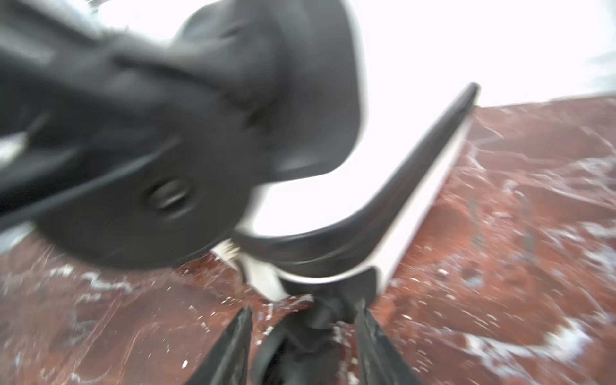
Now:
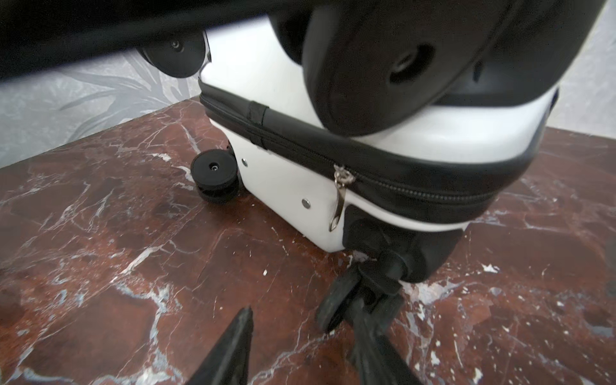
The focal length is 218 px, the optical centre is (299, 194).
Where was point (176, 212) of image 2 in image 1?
[80, 333]
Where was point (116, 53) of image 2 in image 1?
moved
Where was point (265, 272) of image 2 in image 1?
[184, 364]
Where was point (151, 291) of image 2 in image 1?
out of view
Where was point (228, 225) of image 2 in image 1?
[142, 324]
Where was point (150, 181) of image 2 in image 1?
[47, 308]
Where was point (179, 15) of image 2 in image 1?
moved
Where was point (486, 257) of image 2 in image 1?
hidden
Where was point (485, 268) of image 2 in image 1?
hidden
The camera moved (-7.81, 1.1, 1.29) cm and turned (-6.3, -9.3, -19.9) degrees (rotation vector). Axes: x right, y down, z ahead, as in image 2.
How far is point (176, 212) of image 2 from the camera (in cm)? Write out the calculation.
In image 1: (80, 333)
Lens distortion: small, but non-square pixels can throw off triangulation
Estimated depth ≈ 29.1 cm
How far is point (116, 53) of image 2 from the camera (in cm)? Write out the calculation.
In image 1: it moved, so can't triangulate
Estimated depth ≈ 3.4 cm
